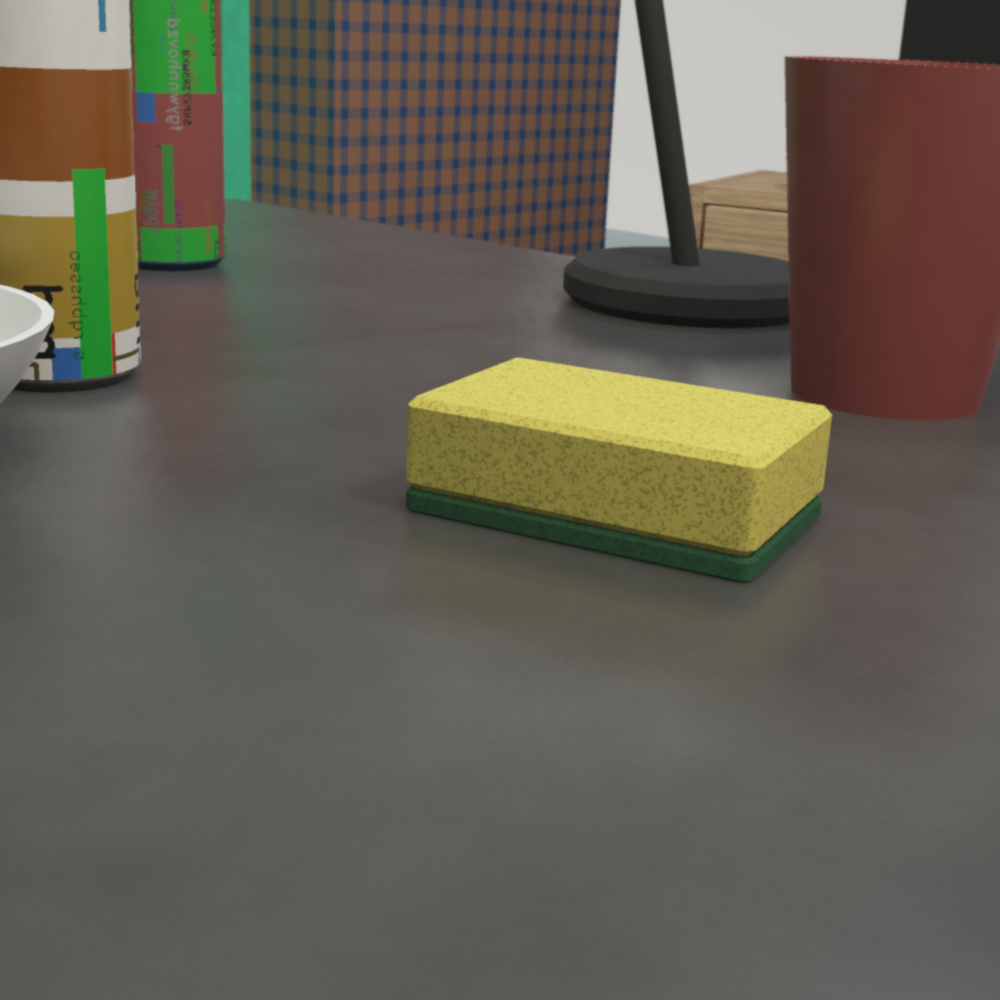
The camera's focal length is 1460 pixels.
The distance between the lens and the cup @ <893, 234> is 0.451 m.
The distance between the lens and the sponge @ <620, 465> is 0.333 m.
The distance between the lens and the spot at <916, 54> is 1.847 m.
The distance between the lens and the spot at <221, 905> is 0.201 m.
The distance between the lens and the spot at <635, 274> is 0.617 m.
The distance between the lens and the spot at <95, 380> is 0.461 m.
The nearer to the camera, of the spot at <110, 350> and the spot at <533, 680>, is the spot at <533, 680>.
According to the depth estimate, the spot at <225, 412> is 0.446 m from the camera.
